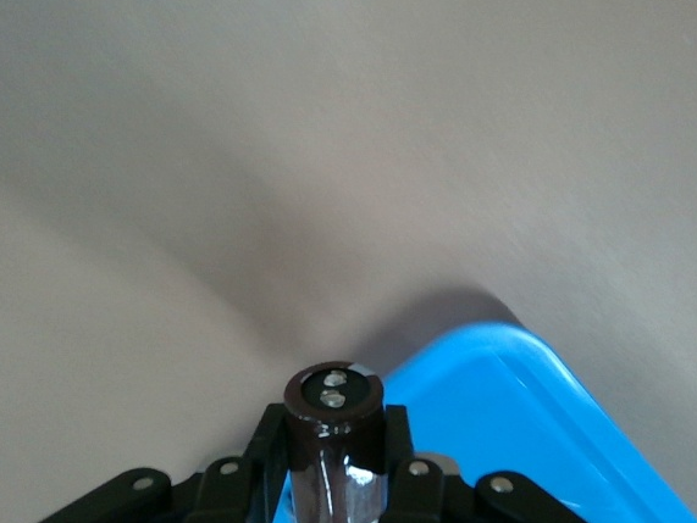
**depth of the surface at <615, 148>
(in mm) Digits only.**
207

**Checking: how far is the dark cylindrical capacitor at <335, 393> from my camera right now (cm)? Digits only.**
14.3

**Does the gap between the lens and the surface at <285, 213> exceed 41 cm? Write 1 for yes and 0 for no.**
0

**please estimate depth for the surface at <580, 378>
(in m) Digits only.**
0.238

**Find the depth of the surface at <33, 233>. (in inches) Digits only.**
9.3

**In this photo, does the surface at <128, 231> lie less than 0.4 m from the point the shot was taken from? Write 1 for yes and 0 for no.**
1

